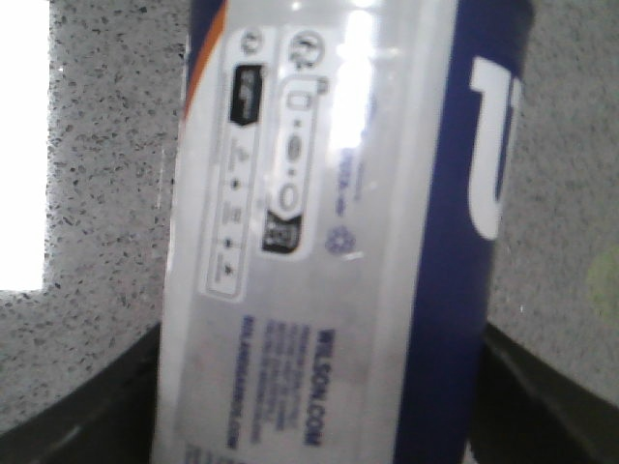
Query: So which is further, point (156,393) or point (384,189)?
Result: Point (156,393).
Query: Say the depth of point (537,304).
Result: 292 millimetres.
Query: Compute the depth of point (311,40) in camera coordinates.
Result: 73 millimetres.
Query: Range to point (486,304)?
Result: 93 millimetres.
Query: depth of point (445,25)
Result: 75 millimetres.
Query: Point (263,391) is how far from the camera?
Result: 78 millimetres.
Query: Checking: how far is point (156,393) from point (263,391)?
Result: 30 millimetres.
